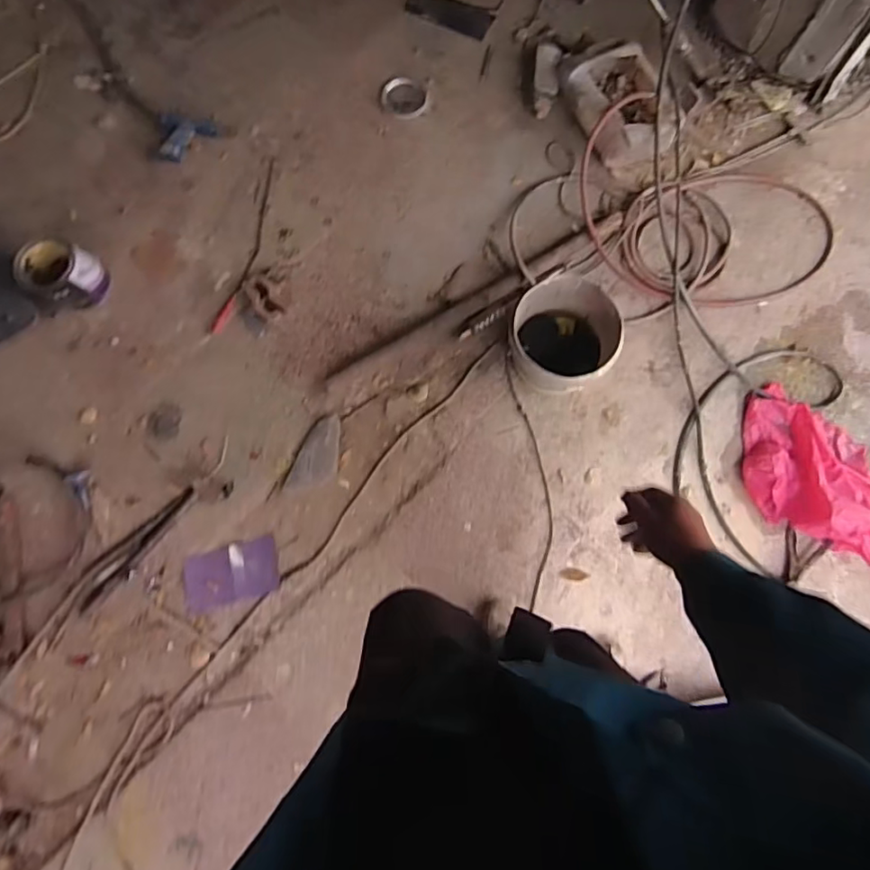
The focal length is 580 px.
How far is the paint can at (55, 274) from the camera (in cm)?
154.0
